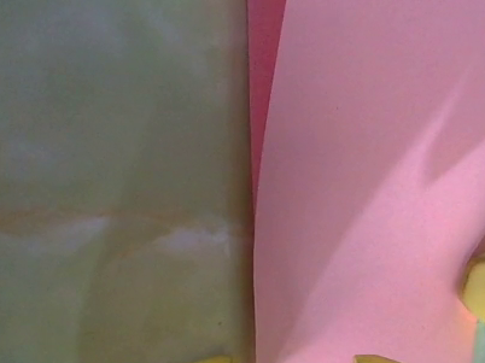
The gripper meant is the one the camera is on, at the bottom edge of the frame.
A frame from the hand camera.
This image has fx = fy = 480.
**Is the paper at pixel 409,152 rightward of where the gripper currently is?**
Yes.

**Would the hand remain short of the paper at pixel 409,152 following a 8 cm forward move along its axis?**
No.

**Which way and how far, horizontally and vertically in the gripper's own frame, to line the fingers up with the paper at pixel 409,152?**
Right by 2.7 cm / up by 2.7 cm.

